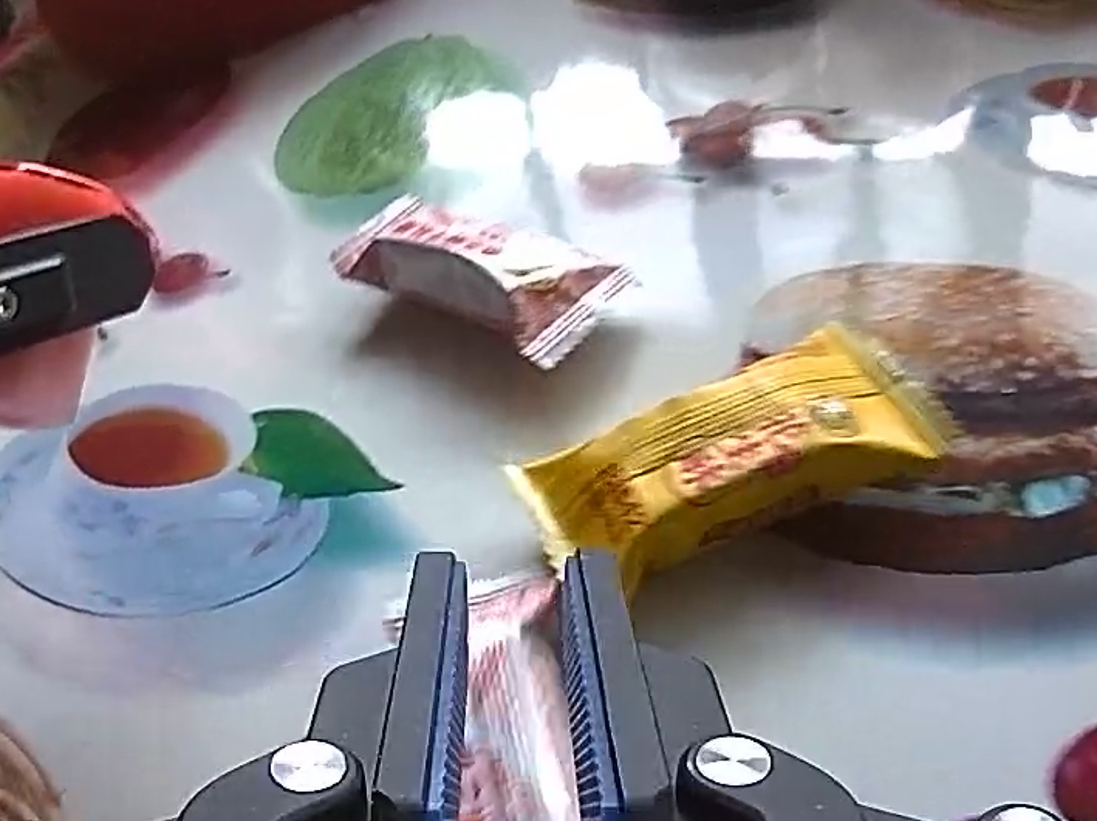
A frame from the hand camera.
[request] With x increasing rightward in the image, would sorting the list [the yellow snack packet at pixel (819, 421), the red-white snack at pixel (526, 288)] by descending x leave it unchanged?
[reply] yes
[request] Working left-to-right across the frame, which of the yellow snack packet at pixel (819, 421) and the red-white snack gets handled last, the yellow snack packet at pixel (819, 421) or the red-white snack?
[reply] the yellow snack packet
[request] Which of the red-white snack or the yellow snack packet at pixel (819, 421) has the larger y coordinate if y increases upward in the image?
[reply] the red-white snack
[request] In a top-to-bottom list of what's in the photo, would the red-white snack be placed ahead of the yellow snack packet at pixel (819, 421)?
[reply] yes
